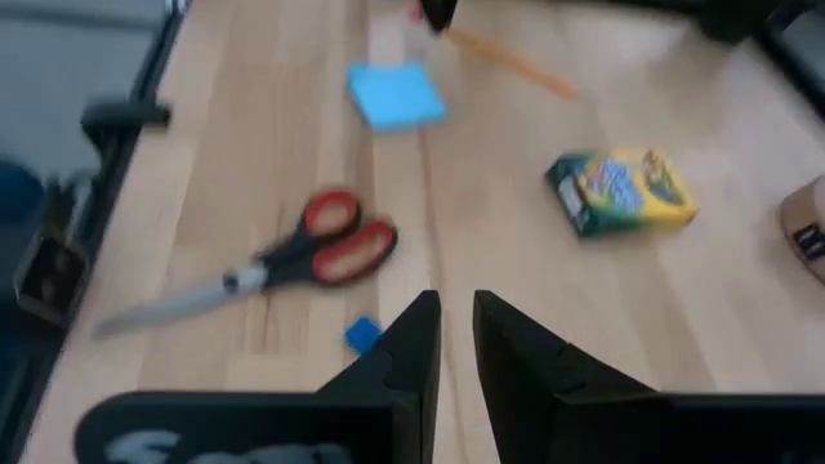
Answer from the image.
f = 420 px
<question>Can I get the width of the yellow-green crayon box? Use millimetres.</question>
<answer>106</answer>
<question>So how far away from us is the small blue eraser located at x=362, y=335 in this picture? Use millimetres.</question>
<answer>264</answer>
